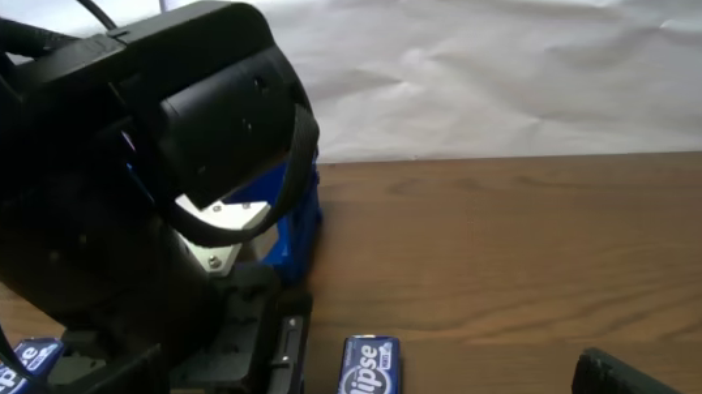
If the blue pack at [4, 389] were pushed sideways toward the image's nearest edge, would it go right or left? left
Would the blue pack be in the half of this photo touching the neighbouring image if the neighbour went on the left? yes
